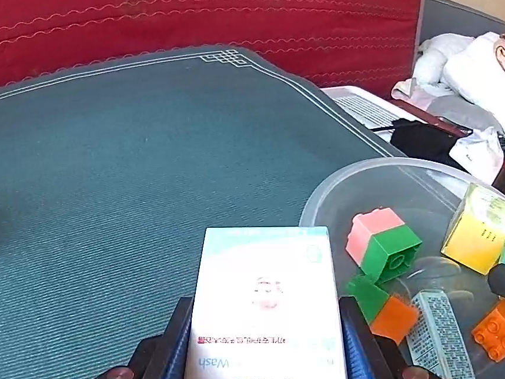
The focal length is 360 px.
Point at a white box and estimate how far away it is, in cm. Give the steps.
Location: (266, 326)
Edges: (189, 336), (343, 336)
Span in pixels = 343 - 189 = 154 px
True span ≈ 4.4 cm
Depth = focal length * true span / span in pixels = 360 * 4.4 / 154 = 10.3 cm
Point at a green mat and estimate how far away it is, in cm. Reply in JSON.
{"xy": [82, 173], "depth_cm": 29.2}
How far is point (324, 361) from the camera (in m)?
0.093
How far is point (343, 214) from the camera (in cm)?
26.2
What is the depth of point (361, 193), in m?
0.277
